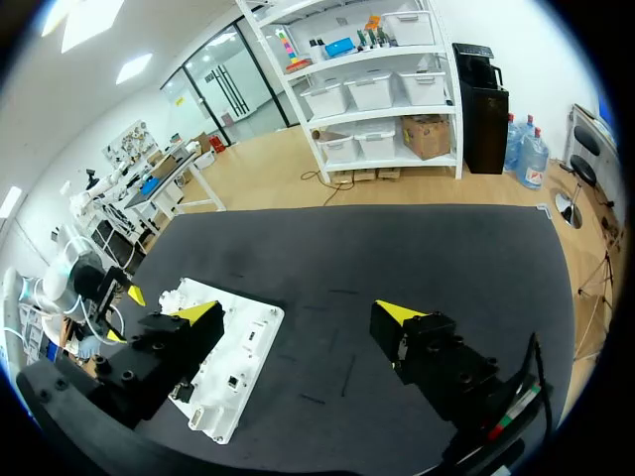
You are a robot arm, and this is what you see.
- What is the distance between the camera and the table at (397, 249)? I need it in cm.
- It's 30.0 cm away.
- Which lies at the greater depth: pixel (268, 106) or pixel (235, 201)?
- Pixel (268, 106) is the more distant one.
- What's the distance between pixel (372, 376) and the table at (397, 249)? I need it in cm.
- roughly 18.7 cm
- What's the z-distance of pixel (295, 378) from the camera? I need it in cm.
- Roughly 22.7 cm.
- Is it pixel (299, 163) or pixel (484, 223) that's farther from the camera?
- Pixel (299, 163) is further.
